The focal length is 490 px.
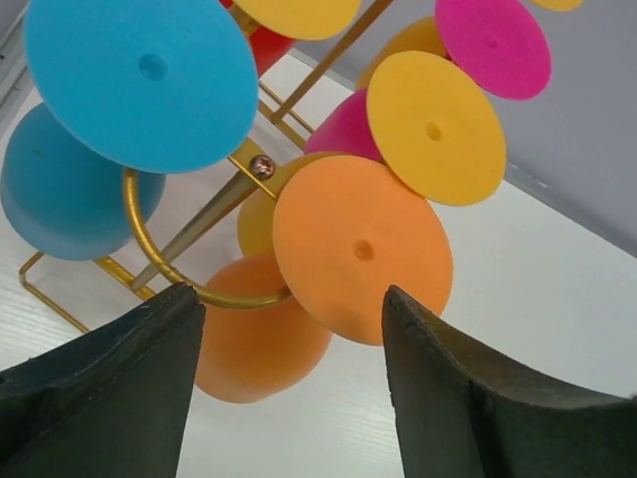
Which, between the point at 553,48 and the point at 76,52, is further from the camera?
the point at 553,48

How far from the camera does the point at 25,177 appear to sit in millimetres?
224

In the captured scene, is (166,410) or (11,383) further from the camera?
(166,410)

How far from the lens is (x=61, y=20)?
0.463 feet

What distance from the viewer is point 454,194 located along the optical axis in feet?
0.694

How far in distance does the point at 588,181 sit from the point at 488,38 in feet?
1.891

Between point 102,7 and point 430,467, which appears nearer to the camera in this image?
point 430,467

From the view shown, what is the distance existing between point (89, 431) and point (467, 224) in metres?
0.659

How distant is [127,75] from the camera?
0.498ft

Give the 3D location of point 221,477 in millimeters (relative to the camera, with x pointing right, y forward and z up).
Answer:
(-93, 459, -227)

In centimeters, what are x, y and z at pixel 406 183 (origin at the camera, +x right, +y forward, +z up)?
(3.6, 20.0, 2.3)

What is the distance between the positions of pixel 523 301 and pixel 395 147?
569 mm

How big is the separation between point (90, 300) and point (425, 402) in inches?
16.62

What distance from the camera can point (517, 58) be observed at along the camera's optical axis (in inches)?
10.18

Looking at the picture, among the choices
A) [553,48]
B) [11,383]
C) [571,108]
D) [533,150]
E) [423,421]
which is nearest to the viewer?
[11,383]

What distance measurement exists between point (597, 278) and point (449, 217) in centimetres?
30.1

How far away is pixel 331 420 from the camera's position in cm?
52.3

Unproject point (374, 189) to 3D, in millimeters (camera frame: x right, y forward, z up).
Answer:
(22, 191, 19)

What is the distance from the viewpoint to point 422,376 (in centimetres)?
9.5

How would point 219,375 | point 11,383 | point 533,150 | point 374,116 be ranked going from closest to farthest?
point 11,383 < point 374,116 < point 219,375 < point 533,150

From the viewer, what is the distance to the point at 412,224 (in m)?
0.193

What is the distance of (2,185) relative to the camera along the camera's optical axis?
0.803 feet

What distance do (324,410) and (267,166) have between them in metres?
0.404
